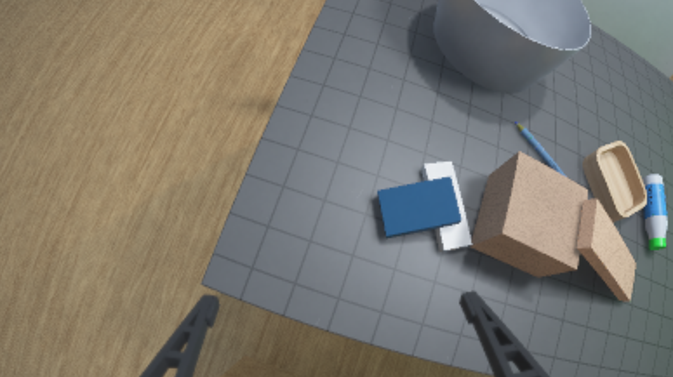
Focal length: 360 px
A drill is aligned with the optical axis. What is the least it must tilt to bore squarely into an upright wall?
71 deg.
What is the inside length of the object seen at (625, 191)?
3.8 inches.
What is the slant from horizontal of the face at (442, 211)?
14 deg.
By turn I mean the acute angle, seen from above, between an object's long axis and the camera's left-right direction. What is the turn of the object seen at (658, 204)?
80 deg.
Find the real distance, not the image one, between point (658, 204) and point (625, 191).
2.6 inches.
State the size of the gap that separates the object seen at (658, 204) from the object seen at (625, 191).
0.7 inches.
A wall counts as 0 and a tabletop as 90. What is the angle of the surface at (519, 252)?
1 deg.
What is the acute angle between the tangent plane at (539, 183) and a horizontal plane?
0 deg.
